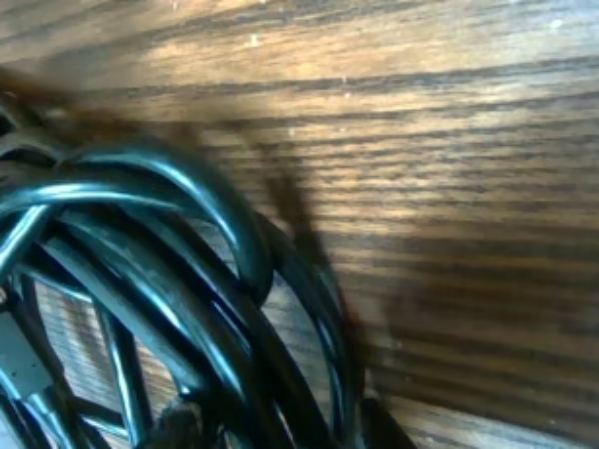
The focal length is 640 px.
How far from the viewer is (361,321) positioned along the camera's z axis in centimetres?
10.1

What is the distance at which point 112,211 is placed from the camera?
9.4 cm

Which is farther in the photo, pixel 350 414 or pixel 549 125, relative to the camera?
pixel 350 414

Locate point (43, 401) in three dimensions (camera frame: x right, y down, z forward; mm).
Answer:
(-55, 38, 136)

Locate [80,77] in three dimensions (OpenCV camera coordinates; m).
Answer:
(-0.042, -0.028, 0.119)

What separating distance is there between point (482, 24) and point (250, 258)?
43 mm

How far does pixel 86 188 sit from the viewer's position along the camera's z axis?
0.294 feet

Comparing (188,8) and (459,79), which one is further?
(188,8)

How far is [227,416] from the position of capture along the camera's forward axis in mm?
91

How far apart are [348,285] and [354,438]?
0.073 ft

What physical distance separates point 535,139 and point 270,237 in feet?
0.140

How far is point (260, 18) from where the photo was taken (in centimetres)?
8.6

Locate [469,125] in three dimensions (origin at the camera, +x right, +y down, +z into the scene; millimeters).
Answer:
(20, -12, 74)

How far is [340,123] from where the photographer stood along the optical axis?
0.086m

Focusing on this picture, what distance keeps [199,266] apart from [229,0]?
3.8 cm

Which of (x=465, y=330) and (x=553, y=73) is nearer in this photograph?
(x=553, y=73)

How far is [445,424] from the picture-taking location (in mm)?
100

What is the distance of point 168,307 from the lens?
9.0cm

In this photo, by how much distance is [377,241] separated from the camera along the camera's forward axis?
91 mm

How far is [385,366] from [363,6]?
2.21 inches

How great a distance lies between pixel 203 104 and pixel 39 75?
0.048 metres
